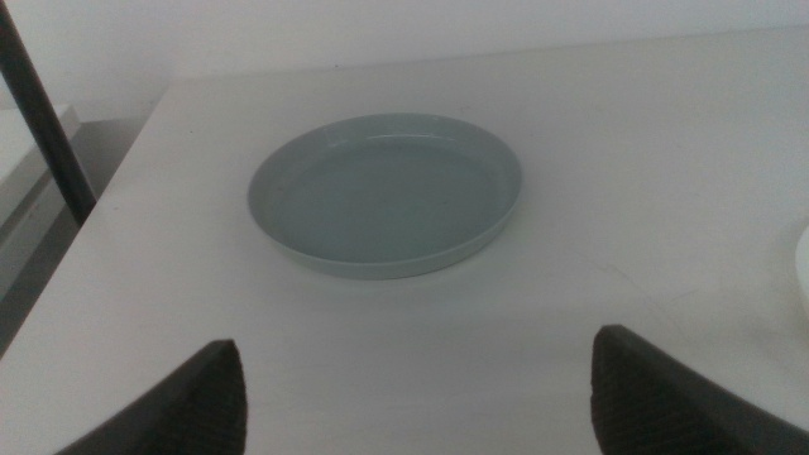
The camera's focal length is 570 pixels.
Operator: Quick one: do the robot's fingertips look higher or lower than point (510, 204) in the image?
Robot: lower
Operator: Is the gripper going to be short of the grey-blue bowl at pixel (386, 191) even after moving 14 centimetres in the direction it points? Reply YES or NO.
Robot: YES
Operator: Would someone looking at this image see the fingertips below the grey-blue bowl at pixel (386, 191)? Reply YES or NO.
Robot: YES
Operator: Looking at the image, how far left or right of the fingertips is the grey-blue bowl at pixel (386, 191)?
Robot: left 1.6 centimetres
